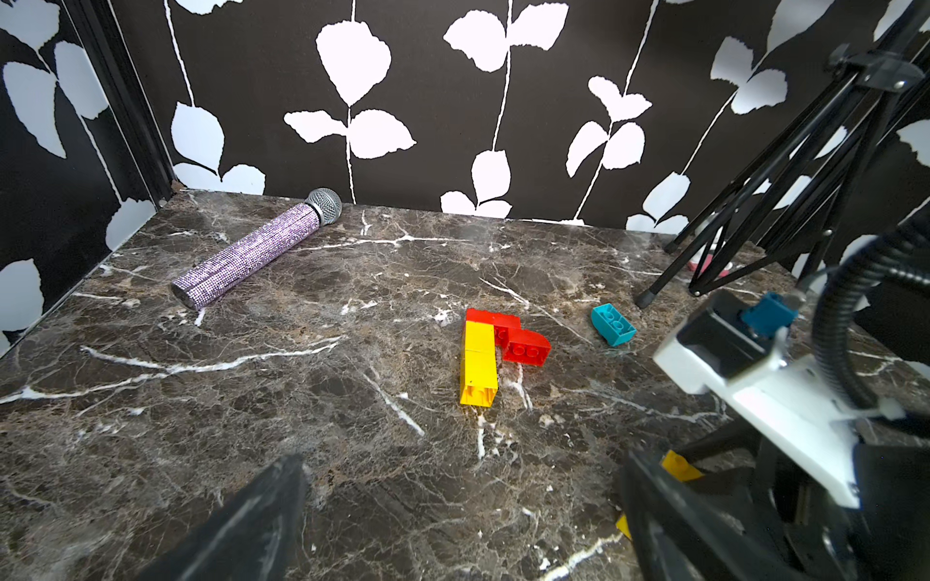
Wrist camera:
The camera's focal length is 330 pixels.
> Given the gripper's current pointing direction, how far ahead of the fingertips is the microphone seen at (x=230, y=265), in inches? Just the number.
10.6
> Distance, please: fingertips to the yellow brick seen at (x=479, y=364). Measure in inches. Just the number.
9.0
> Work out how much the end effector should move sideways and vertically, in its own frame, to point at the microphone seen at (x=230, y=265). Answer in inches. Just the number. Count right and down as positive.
-9.9, 2.3
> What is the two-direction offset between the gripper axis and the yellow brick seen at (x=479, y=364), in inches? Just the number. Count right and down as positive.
0.9, 4.9
